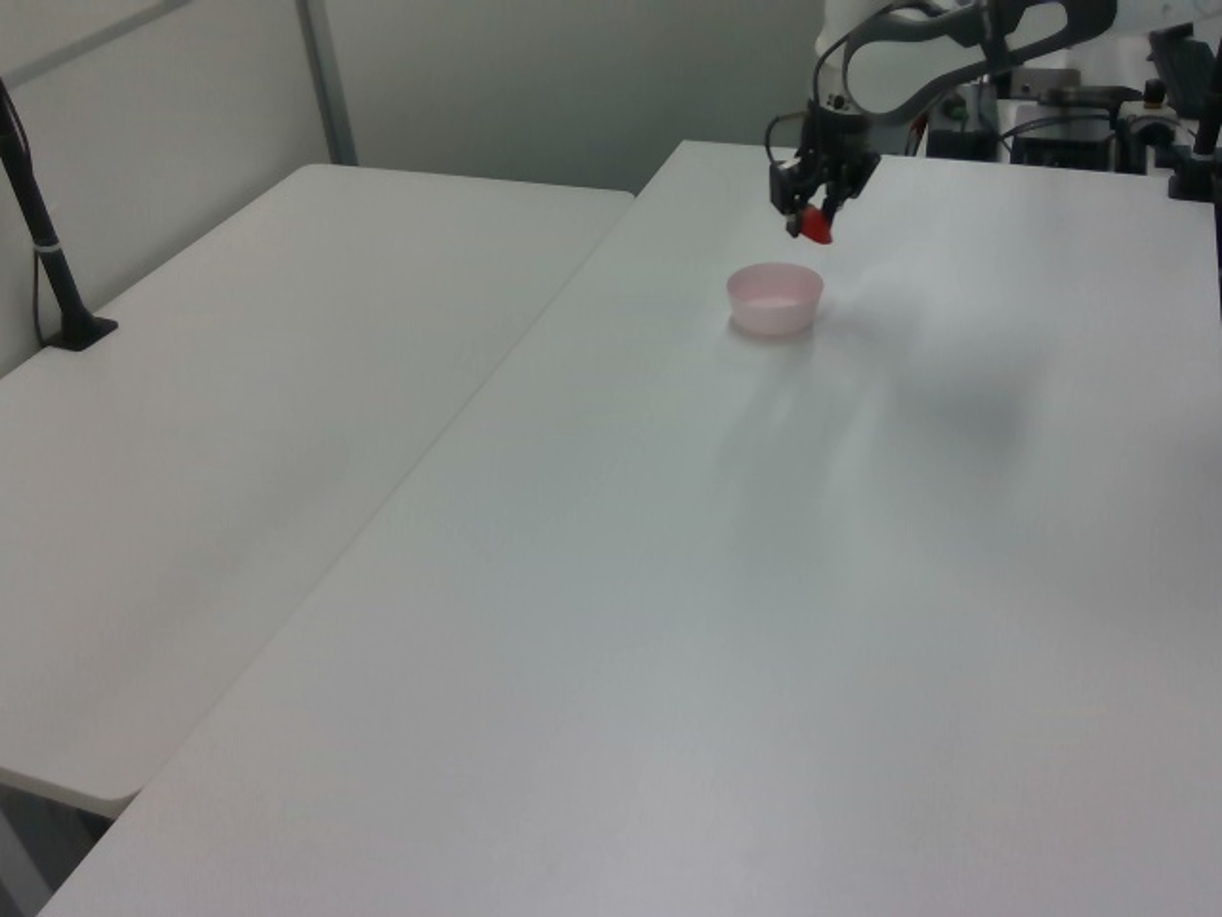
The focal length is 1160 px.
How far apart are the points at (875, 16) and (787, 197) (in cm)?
23.1
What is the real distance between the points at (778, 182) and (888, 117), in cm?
22.8
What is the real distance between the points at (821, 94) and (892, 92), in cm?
16.4
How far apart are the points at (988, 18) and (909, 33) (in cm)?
7.3
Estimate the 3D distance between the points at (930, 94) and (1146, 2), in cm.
19.1
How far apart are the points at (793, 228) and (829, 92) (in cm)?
18.8
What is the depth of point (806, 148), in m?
1.298
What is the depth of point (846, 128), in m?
1.260
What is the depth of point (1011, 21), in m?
1.005
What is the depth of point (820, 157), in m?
1.309
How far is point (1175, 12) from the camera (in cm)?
96.6
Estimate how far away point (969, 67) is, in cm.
104.5
